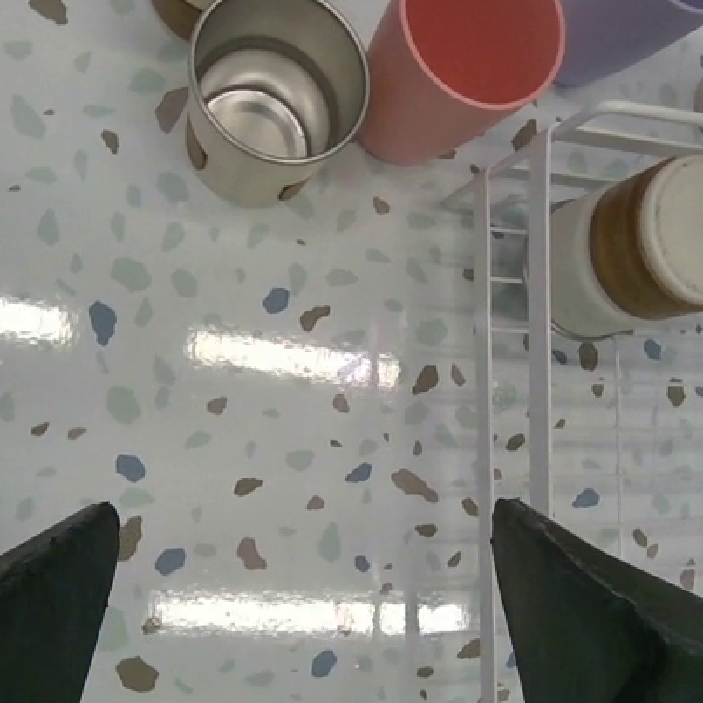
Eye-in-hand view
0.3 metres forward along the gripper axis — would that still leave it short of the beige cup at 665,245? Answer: No.
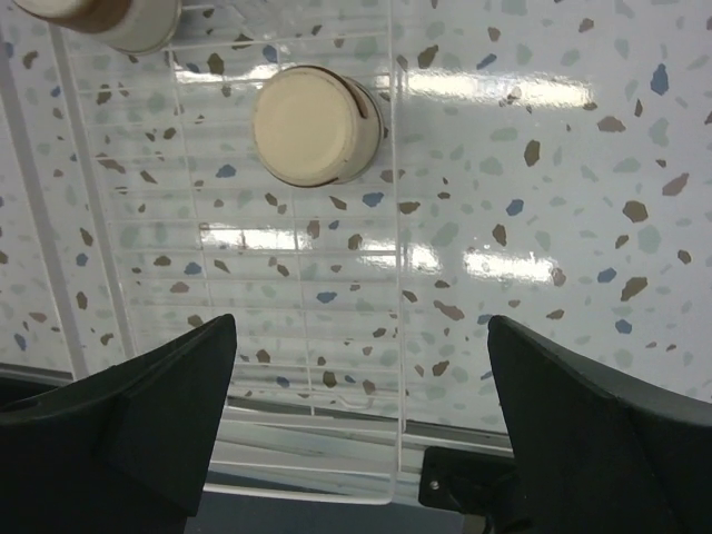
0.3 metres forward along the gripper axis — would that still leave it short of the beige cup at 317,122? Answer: No.
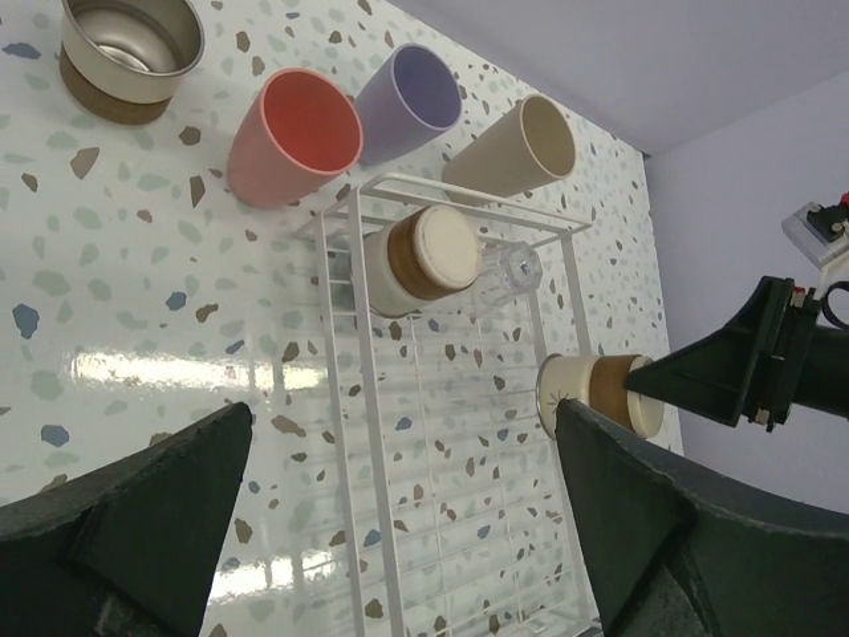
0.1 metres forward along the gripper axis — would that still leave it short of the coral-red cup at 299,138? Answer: Yes.
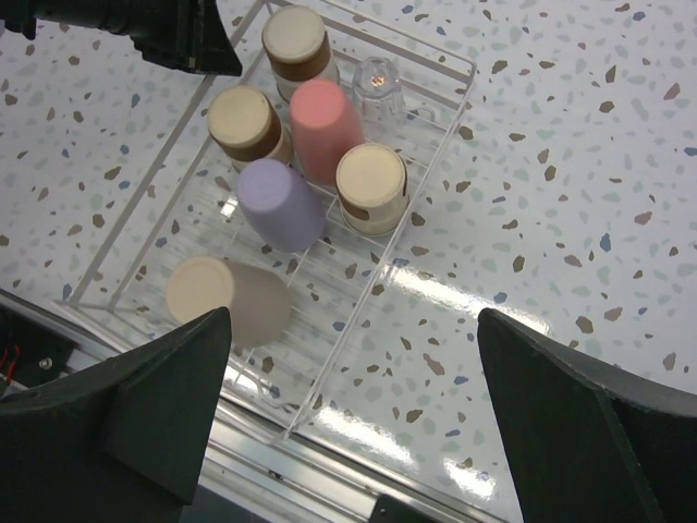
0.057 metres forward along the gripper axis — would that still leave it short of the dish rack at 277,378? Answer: Yes.
